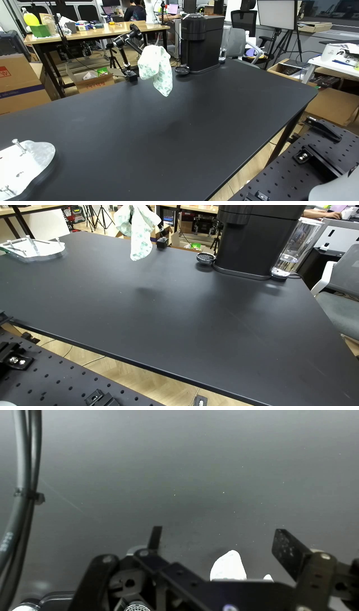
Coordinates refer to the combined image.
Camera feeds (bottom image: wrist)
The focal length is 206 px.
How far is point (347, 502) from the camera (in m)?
0.516
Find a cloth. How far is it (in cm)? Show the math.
Position in the image: (229, 566)
Endpoints: (213, 565), (243, 565)
Apparent size = 243 - 213 = 30 px
Real size ≈ 6.6 cm
Depth = focal length * real size / apparent size = 206 * 6.6 / 30 = 45.3 cm
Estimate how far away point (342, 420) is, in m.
0.454
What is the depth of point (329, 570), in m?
0.098
